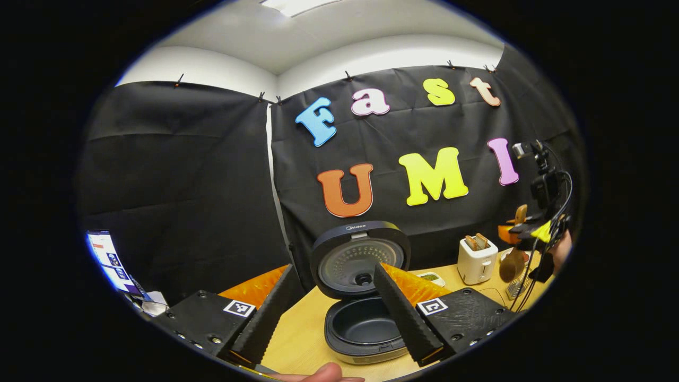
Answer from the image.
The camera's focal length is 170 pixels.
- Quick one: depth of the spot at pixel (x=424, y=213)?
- Its depth is about 29.4 inches.
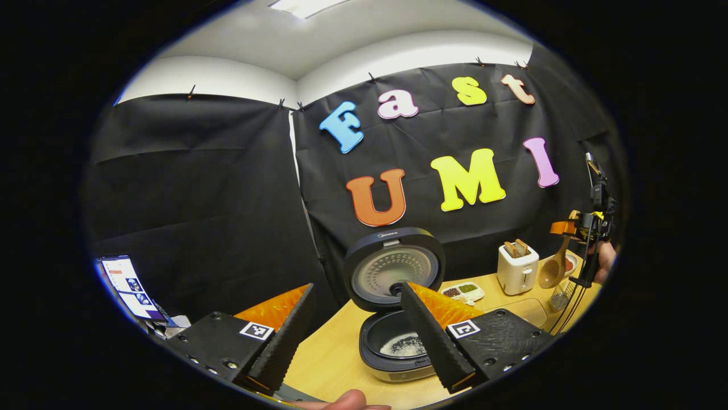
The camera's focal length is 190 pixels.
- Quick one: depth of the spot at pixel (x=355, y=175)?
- Its depth is about 38.2 inches.
